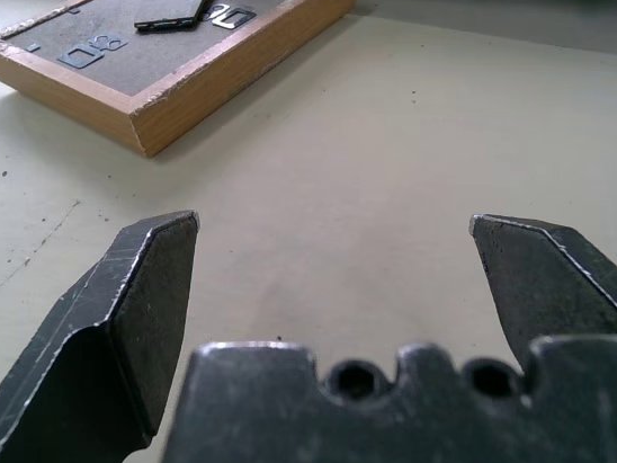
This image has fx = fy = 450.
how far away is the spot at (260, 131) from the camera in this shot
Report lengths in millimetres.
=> roughly 201 mm
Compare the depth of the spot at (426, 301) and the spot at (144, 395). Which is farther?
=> the spot at (426, 301)
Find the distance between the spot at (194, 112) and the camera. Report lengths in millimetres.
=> roughly 197 mm
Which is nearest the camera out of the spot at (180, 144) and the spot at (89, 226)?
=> the spot at (89, 226)
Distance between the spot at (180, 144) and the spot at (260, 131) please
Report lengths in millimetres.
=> roughly 36 mm
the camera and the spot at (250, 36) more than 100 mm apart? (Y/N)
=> Y
